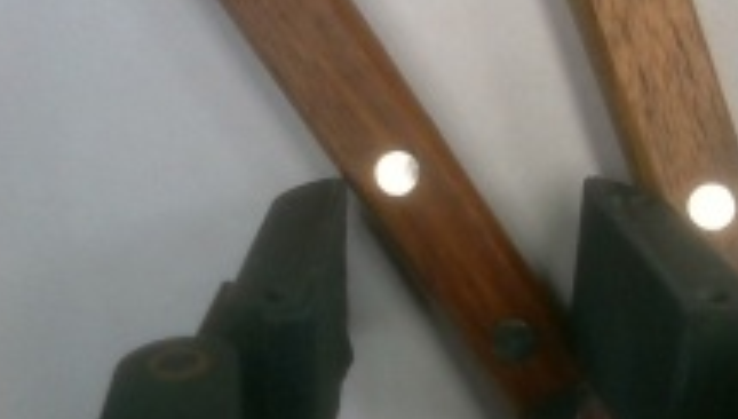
Estimate how far from the lens the darker handle at <358, 121> is. In centimetres, please. Tell me briefly.
Answer:
About 10.1 cm from the camera.
Let me check the distance from point <489, 63> to the lighter handle at <633, 1>. In centimetres, please. Tell me briefly.
Answer:
Close to 2.2 cm.
which one is more distant point <145, 372> or point <489, 63>
Tell me briefly.
Answer:
Point <489, 63> is more distant.
Quick one: depth of the lighter handle at <633, 1>, in centimetres? Tell me briefly.
Answer:
It's roughly 9.9 cm from the lens.
